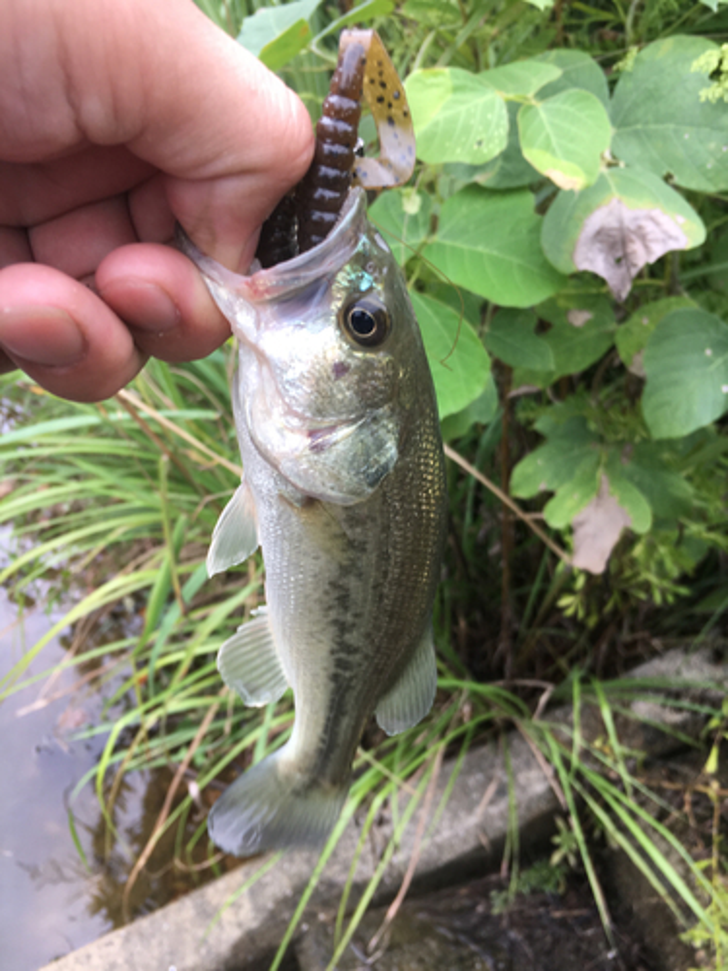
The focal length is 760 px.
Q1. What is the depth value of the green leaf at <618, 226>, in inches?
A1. The green leaf at <618, 226> appears at a camera distance of 13.4 inches.

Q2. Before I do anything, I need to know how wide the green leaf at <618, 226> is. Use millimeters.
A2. Measured across, the green leaf at <618, 226> comes to 70 millimeters.

